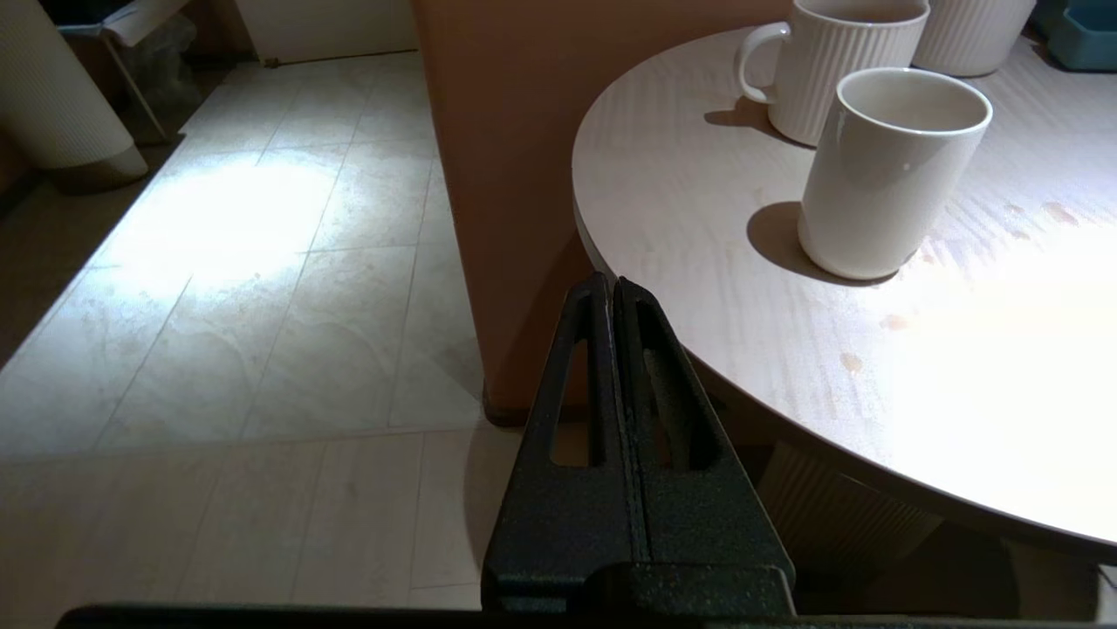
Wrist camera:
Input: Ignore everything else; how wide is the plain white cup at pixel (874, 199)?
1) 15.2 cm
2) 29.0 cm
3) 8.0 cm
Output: 3
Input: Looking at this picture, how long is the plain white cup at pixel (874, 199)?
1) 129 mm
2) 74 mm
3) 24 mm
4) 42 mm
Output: 1
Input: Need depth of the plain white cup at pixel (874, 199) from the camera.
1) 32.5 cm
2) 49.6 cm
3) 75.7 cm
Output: 1
